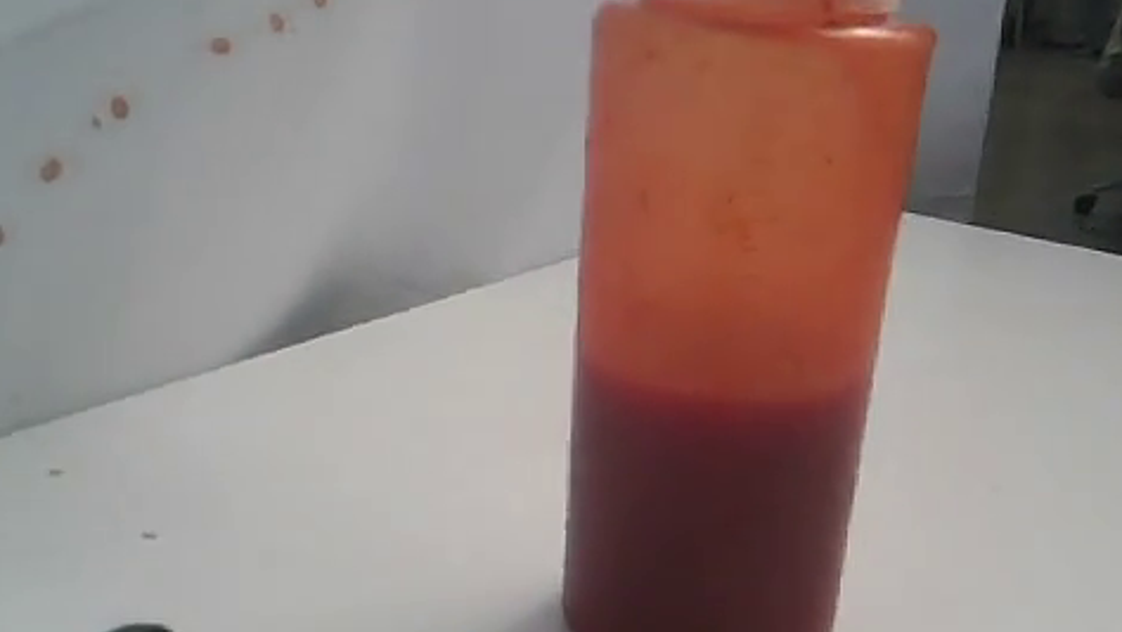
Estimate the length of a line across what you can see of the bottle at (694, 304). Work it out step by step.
Physical size ≈ 6.3 cm
Endpoints: (581, 297), (881, 317)
Size in pixels = √((881 - 581)² + (317 - 297)²) = 301 px
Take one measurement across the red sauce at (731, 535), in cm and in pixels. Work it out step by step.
Physical size ≈ 6.4 cm
Endpoints: (568, 525), (842, 543)
Size in pixels = √((842 - 568)² + (543 - 525)²) = 275 px
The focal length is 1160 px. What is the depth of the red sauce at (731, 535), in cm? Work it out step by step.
Depth = focal length × physical size / size in pixels = 1160 × 6.4 / 275 = 27.0 cm
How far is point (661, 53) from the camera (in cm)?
21.7
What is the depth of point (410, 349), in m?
0.461
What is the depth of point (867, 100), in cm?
21.8
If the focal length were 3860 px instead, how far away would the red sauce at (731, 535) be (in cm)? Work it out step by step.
Depth = focal length × physical size / size in pixels = 3860 × 6.4 / 275 = 89.8 cm
